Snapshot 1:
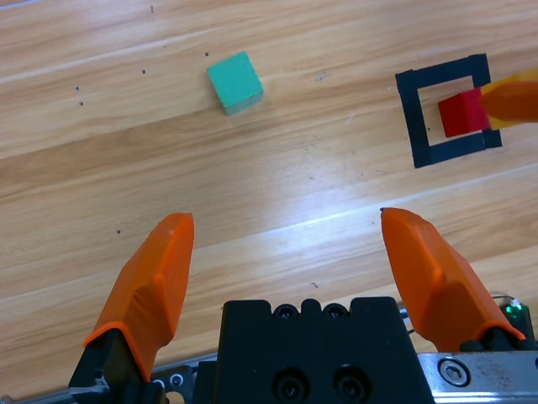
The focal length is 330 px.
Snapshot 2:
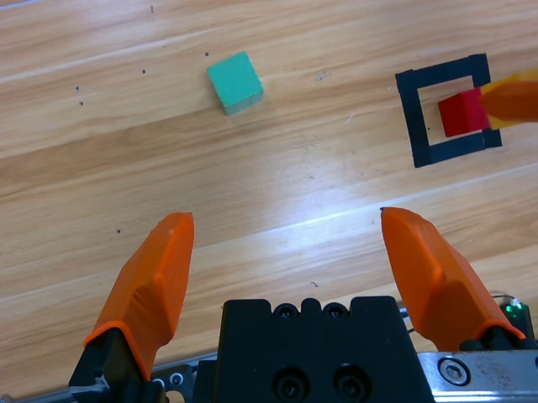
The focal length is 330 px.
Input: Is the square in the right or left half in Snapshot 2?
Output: Right.
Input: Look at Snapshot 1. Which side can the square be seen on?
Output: Right.
